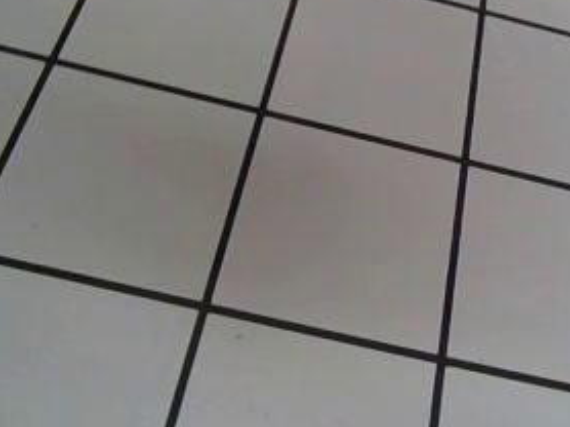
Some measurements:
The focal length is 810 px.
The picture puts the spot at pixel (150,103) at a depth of 38.4 centimeters.
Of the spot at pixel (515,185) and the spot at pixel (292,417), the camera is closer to the spot at pixel (292,417).
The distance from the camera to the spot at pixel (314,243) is 35.7 centimeters.
